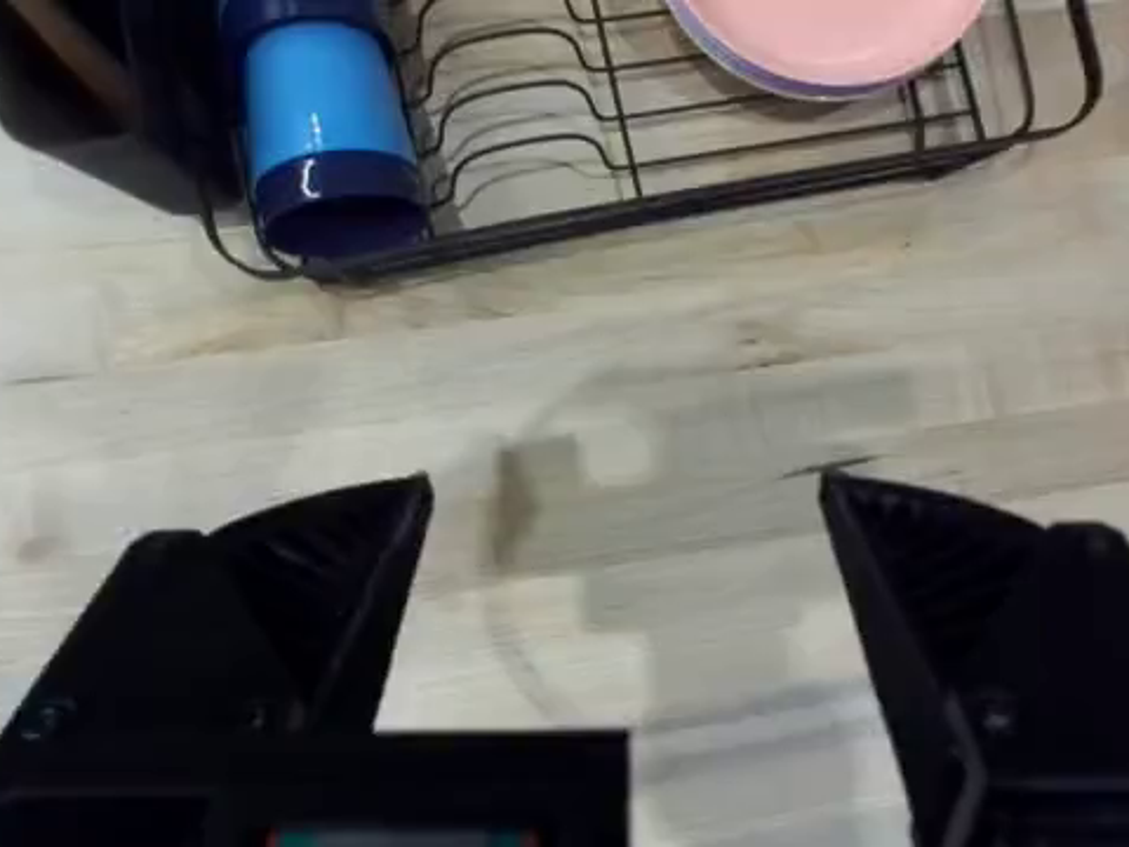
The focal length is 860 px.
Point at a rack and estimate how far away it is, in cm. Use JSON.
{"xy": [591, 132], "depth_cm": 46.2}
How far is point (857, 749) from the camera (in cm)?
44.8
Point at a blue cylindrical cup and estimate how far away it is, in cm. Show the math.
Pixel: (335, 172)
Endpoints: (248, 135), (403, 109)
Span in pixels = √((403 - 248)² + (135 - 109)²) = 157 px
Physical span ≈ 6.7 cm
Depth = focal length · physical span / span in pixels = 860 · 6.7 / 157 = 36.7 cm
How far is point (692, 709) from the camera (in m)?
0.443
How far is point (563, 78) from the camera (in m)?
0.462
